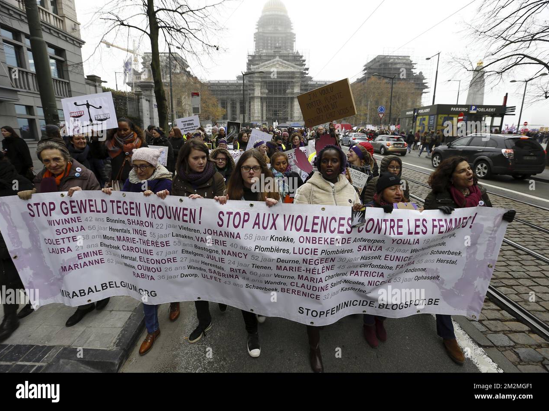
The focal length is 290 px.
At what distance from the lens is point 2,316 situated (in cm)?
335

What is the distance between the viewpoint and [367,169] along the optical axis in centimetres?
524

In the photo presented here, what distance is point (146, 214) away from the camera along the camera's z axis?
2.78 metres

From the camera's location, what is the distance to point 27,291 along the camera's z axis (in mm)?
2898

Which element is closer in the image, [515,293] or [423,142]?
[515,293]

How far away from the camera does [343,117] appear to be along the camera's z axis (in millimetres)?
4419

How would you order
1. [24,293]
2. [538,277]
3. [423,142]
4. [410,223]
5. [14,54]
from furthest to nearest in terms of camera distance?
[423,142] > [14,54] > [538,277] > [24,293] > [410,223]

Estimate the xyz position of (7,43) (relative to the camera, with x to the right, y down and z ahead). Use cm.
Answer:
(-1123, -684, 1200)

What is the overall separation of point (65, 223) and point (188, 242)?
1273mm

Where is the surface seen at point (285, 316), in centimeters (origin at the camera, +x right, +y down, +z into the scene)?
(10, 105, 269)

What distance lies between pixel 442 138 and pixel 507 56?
32.3 ft

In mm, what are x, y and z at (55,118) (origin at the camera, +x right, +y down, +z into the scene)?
(-4827, -1932, 6288)

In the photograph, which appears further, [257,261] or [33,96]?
[33,96]

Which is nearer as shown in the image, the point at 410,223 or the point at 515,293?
the point at 410,223

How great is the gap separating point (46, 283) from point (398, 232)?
3535 millimetres

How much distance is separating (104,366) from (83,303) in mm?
678

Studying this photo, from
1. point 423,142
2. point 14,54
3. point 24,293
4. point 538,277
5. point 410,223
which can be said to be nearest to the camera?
point 410,223

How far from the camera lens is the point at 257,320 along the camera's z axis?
324 cm

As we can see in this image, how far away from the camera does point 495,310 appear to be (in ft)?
11.4

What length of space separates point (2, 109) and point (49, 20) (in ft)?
20.4

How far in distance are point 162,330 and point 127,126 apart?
3587mm

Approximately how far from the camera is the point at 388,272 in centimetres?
262

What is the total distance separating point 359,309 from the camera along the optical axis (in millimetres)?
2737
